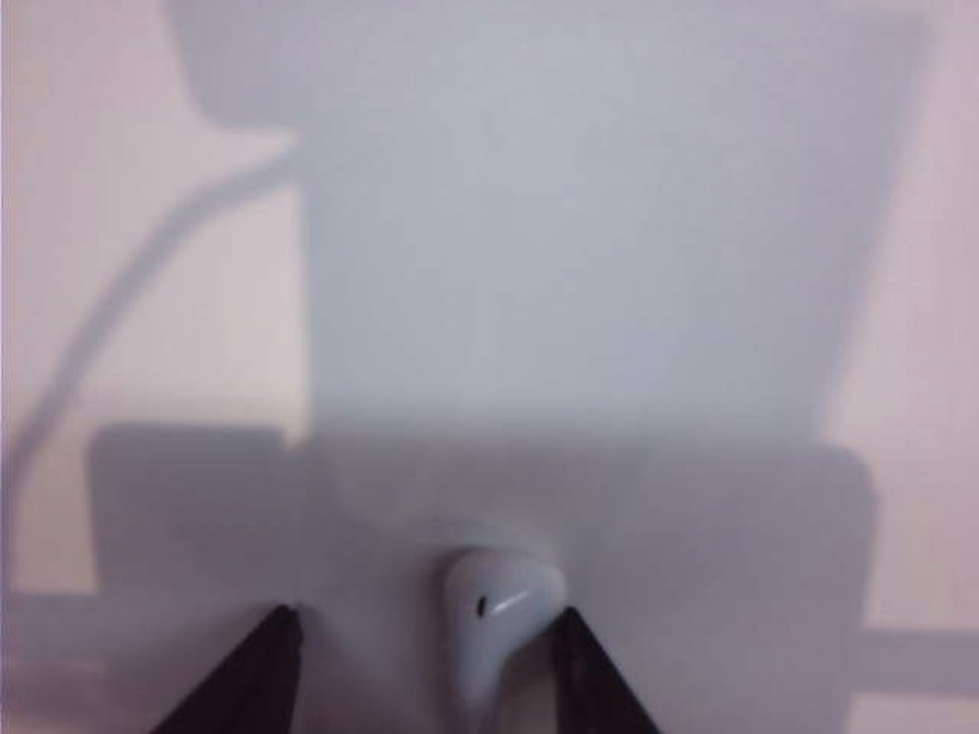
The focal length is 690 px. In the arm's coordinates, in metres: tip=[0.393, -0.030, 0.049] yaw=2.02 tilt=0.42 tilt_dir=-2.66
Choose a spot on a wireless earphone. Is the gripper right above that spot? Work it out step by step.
Wireless earphone: pixel (497, 613)
Spot straight below the gripper: (435, 623)
Gap right in the image ≈ 0.008 m
Gap up in the image ≈ 0.004 m
Image right, in the arm's axes = (cos(yaw), sin(yaw)) = (cos(2.02), sin(2.02)) = (-0.434, 0.901)
Image up, in the arm's axes = (-sin(yaw), cos(yaw)) = (-0.901, -0.434)
Move = gap right × image right + gap up × image up = 0.008 × (-0.434, 0.901) + 0.004 × (-0.901, -0.434) = (-0.007, 0.005) m
Goal = tip + move = (0.393, -0.030) + (-0.007, 0.005) = (0.386, -0.025) m
Length of the move = √((-0.007)² + 0.005²) = 0.009 m
Lined up (within 0.02 m)? 0.009 < 0.02, so yes
